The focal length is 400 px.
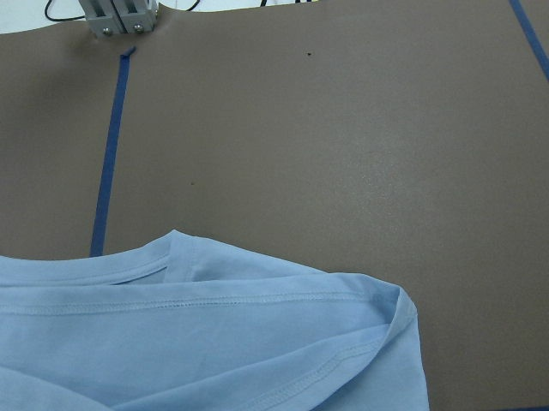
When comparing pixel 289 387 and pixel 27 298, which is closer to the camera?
pixel 289 387

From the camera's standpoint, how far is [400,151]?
334 millimetres

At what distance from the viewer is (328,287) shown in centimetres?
28.3

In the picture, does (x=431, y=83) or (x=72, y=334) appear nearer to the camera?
(x=72, y=334)

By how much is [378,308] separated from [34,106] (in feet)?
1.196

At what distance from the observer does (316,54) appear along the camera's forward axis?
39.2cm

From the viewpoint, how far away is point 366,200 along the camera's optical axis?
0.315m

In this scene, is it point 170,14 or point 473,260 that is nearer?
point 473,260

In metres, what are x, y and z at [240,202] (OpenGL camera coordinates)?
(-0.028, 0.001, -0.321)

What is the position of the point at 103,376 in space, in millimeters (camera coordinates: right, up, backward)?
(-116, -116, -266)

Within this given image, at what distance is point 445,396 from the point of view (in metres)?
0.248

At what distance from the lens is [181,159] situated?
0.344 m

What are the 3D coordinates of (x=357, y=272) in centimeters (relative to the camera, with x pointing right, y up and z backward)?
(6.0, -5.0, -29.0)

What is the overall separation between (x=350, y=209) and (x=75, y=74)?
1.010ft

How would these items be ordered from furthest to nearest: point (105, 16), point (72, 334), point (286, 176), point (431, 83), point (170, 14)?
point (170, 14) → point (105, 16) → point (431, 83) → point (286, 176) → point (72, 334)

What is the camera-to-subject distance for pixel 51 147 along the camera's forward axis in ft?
1.179

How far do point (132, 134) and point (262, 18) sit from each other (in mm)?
187

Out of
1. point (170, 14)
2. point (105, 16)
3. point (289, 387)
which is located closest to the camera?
point (289, 387)

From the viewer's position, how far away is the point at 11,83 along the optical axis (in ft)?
1.315

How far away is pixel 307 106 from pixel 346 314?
18.9 centimetres

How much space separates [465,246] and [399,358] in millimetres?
97

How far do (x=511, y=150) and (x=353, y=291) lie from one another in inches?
7.16

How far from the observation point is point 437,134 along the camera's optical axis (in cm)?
34.0
